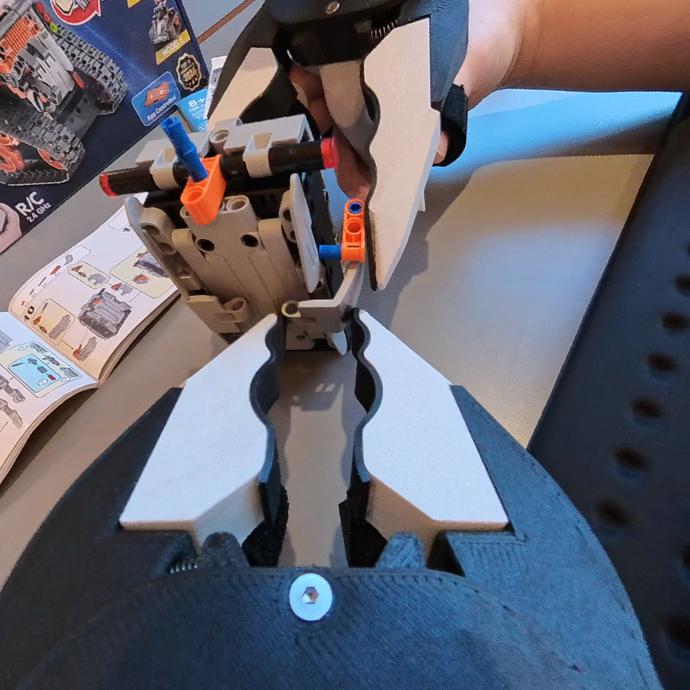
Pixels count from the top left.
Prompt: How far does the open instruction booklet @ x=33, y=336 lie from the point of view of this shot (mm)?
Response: Roughly 234 millimetres.

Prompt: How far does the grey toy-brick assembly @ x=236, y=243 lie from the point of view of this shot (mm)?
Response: Roughly 117 millimetres.

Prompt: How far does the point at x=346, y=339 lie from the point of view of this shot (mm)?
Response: Roughly 185 millimetres.

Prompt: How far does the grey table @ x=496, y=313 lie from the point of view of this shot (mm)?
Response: Roughly 196 millimetres.

